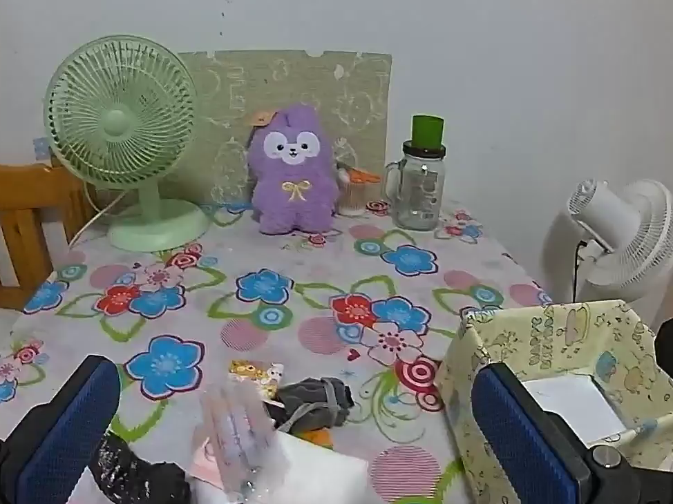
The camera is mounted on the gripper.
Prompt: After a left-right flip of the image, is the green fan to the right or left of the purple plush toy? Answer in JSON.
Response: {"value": "right"}

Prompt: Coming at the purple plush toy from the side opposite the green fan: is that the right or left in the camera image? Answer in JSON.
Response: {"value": "right"}

